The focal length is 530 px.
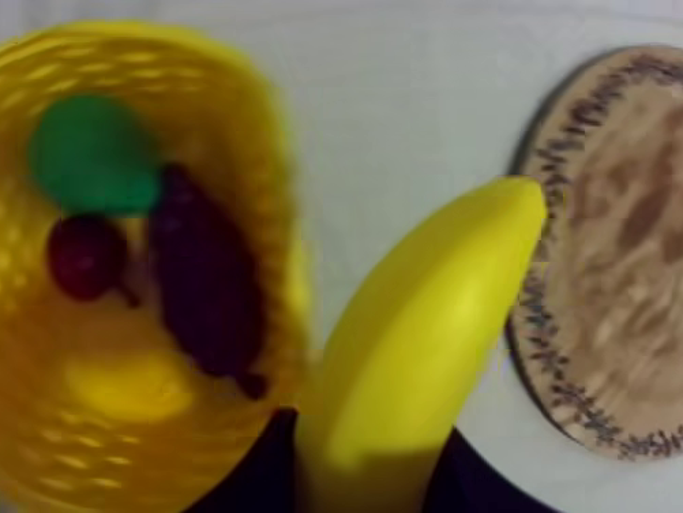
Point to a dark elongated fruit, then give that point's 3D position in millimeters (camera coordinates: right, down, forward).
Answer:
[203,279], at (-68, 11, 256)

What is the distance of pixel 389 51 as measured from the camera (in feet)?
1.028

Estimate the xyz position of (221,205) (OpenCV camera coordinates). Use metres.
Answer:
(-0.062, -0.026, 0.266)

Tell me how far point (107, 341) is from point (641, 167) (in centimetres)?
37.6

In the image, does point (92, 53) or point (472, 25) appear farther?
point (472, 25)

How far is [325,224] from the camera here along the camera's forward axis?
0.323 meters

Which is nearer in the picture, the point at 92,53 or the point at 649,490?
the point at 92,53

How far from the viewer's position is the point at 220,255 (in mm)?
258

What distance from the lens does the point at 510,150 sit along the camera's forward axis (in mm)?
327

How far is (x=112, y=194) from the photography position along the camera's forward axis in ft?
0.825

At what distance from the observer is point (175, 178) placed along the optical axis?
25.6 cm

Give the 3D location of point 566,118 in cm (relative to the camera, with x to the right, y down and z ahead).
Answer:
(15.0, -9.2, 32.0)

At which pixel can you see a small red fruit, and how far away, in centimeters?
[83,254], 26.6 centimeters

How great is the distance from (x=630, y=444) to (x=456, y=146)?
0.862ft

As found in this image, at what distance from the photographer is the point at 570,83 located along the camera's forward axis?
1.063ft

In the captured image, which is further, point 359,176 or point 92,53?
point 359,176

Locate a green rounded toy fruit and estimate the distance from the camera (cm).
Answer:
[93, 152], 24.2 cm

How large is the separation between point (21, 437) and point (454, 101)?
32.0cm

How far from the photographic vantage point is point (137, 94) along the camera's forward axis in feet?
0.798

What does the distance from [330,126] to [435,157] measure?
0.224ft
